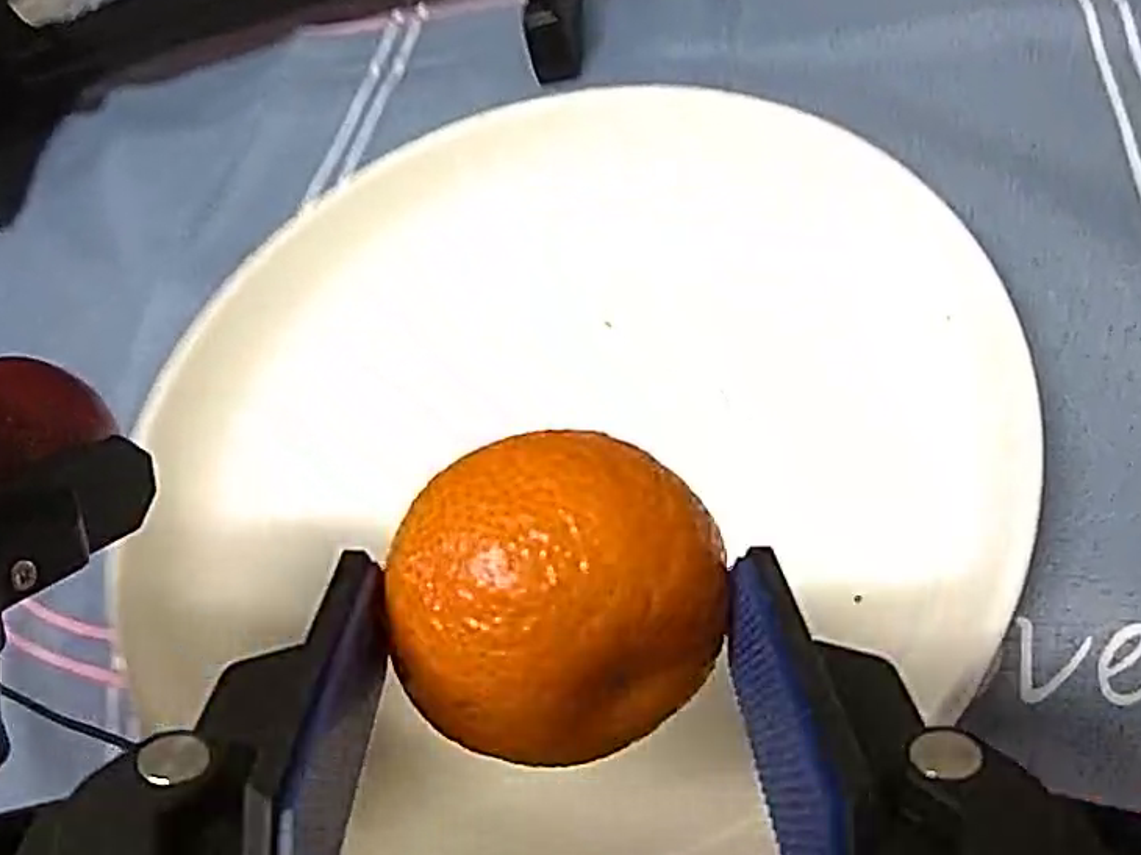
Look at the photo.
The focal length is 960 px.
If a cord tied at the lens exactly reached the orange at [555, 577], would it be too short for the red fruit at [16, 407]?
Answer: yes
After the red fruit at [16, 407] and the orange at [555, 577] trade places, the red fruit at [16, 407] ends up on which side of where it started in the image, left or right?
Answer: right
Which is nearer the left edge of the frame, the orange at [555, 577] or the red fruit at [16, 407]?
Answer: the red fruit
